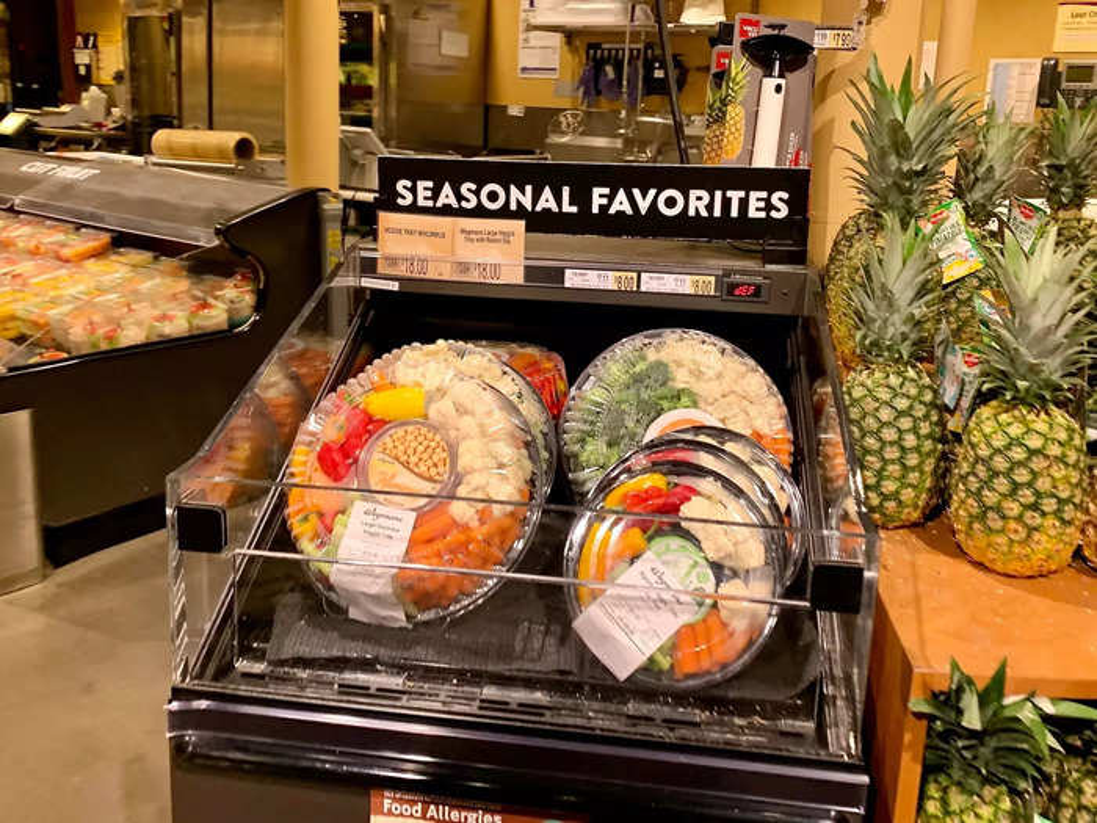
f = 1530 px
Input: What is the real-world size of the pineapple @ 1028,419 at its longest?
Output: 45 centimetres
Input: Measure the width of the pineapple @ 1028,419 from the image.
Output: 14 centimetres
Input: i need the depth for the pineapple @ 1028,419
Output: 198 centimetres
